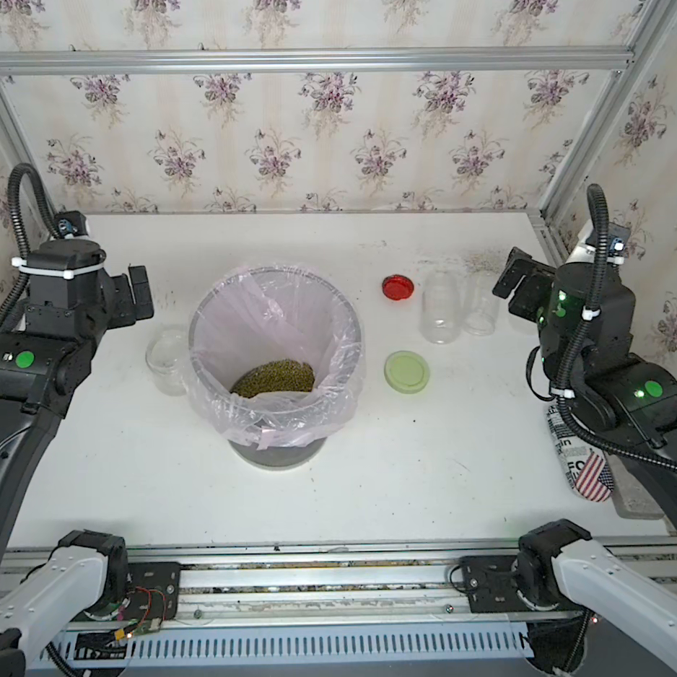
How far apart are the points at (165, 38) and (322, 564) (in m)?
0.917
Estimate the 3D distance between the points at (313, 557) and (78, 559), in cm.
34.0
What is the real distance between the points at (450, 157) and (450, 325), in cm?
41.1
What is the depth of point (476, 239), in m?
1.215
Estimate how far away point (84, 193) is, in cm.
122.4
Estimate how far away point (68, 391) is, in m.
0.474
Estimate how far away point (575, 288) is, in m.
0.498
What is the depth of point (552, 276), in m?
0.611
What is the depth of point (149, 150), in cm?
114.3
